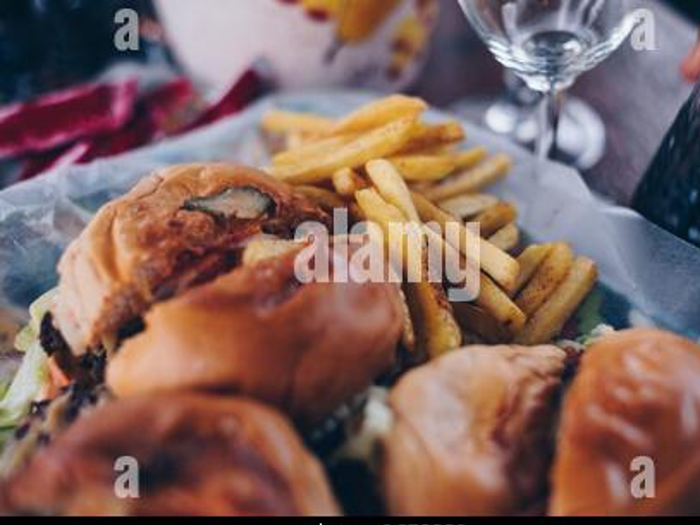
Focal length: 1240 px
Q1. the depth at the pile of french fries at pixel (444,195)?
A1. 45.3 cm.

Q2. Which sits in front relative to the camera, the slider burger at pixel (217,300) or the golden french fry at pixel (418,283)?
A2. The slider burger.

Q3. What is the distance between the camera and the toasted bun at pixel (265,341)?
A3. 33.3 cm.

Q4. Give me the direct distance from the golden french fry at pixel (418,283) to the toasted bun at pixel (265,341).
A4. 7.5 cm.

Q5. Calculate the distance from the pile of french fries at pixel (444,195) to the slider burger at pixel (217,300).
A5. 13.8 cm.

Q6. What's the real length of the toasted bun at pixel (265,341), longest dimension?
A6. 8.0 cm.

